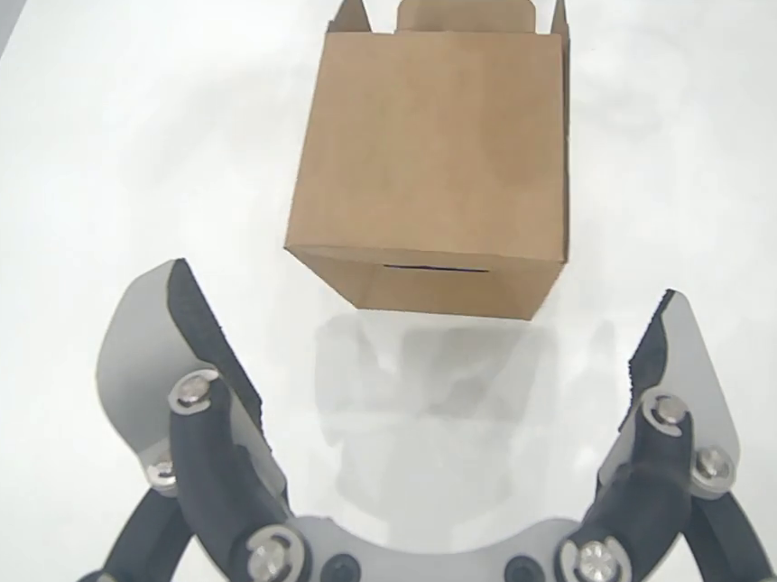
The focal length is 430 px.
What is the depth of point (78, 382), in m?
0.20
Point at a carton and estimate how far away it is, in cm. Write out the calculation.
Location: (436, 151)
Endpoints: (302, 150), (567, 154)
Size in pixels = sqrt((567 - 302)^2 + (154 - 150)^2) = 265 px
True size ≈ 8.2 cm
Distance = focal length * true size / size in pixels = 430 * 8.2 / 265 = 13.3 cm
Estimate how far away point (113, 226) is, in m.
0.23
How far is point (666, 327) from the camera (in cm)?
10.4
